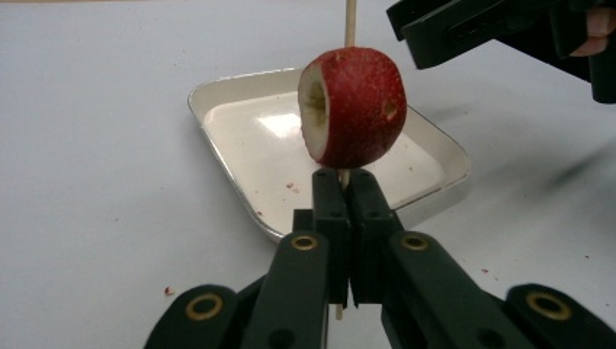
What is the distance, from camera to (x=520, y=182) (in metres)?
0.225

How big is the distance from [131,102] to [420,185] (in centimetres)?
20.7

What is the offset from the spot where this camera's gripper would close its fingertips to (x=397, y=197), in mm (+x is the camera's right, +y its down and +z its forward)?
(44, 6, 77)

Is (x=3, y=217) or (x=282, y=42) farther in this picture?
(x=282, y=42)

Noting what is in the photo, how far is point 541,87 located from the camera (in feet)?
1.182

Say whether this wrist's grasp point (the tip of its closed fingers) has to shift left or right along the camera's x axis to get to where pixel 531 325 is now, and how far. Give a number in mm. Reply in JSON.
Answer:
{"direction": "right", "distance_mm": 27}

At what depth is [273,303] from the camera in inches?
2.06

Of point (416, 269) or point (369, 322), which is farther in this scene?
point (369, 322)

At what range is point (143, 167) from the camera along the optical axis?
18.1 centimetres

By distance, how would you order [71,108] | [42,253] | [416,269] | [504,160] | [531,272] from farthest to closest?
[504,160]
[71,108]
[531,272]
[42,253]
[416,269]

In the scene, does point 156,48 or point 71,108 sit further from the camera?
point 156,48

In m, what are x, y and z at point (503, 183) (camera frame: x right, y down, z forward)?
(0.137, 0.007, 0.221)

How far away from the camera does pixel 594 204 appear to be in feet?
0.719

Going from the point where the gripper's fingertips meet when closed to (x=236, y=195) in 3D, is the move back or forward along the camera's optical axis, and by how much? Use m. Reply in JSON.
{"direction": "forward", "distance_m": 0.063}

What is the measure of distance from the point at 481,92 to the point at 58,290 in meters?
0.368

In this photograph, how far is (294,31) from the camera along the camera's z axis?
0.367m

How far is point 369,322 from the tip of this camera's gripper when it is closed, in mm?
64

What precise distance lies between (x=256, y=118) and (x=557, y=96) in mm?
341

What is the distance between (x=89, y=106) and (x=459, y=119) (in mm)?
289

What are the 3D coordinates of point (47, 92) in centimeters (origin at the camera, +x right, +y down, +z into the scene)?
(-18.1, -5.7, 21.7)

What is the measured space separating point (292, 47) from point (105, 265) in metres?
0.272

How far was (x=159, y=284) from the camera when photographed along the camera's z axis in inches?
5.30

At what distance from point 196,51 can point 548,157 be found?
1.042 ft

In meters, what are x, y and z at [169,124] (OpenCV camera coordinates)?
(-0.094, -0.034, 0.212)

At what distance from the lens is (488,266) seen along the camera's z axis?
0.167 metres

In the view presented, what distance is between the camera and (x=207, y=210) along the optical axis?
16.6 centimetres

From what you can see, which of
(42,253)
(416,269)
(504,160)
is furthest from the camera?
(504,160)
